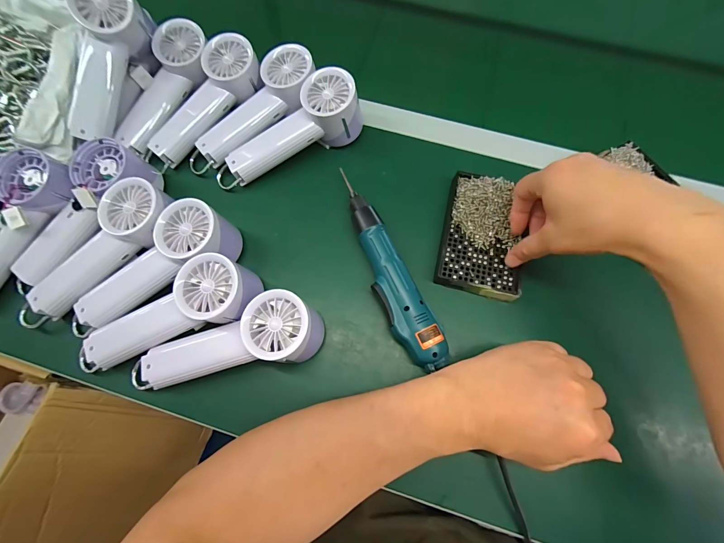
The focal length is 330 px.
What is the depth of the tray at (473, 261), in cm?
36.9
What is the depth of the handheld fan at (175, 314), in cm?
33.6
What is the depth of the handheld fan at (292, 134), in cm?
39.8
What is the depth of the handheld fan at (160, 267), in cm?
34.5
